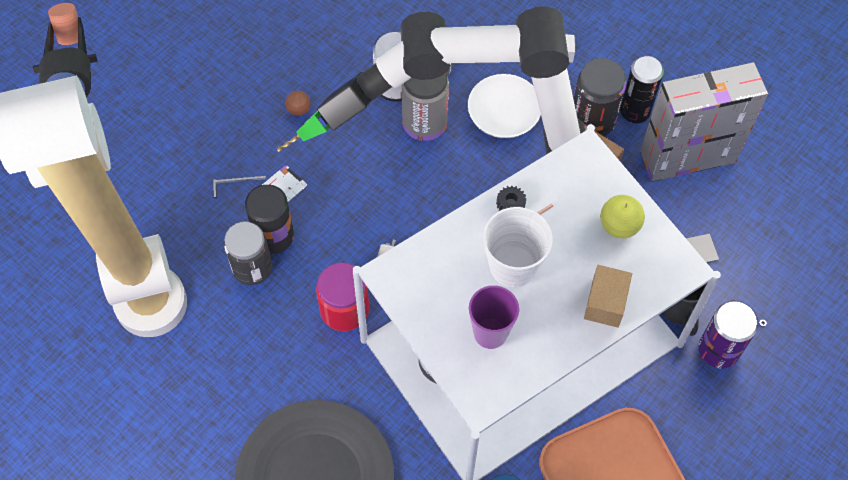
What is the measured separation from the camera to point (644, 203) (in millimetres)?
1767

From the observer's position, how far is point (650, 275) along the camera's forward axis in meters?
1.718

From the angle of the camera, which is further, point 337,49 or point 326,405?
point 337,49

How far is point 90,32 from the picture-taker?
7.261 feet

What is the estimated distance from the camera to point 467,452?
73.70 inches

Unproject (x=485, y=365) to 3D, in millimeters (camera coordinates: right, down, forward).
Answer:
(82, 167, 1660)

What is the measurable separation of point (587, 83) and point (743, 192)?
1.073 feet

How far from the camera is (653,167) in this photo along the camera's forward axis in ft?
6.744

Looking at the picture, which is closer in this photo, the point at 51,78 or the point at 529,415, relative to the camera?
the point at 51,78

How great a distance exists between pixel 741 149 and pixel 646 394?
17.71 inches

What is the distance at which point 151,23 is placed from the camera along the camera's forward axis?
222.2cm

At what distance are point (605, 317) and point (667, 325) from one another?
0.342 meters

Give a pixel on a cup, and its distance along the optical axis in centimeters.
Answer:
(493, 315), 167.8 centimeters

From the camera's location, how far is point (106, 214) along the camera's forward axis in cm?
154.9

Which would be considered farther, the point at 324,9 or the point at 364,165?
the point at 324,9

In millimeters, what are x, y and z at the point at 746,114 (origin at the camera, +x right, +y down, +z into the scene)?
(505, -196, 1953)

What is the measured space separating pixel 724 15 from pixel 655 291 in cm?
74.3

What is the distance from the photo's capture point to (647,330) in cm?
195.9
